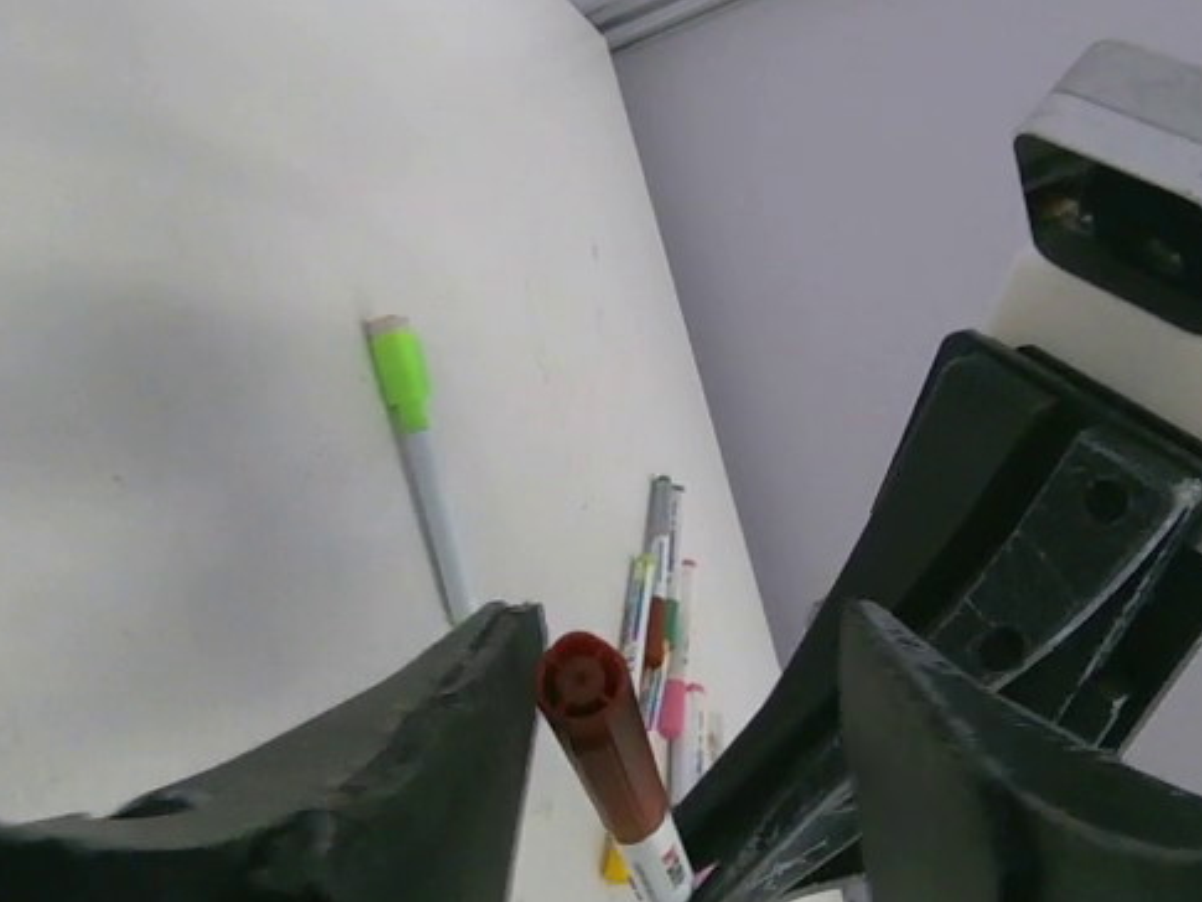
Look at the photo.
Need depth of the red pen cap at <588, 702> from the camera. Measure in meters. Number only.
Answer: 0.127
Edge to edge, how wide is the red pen cap at <588, 702>? Measure in meters. Number only.
Answer: 0.011
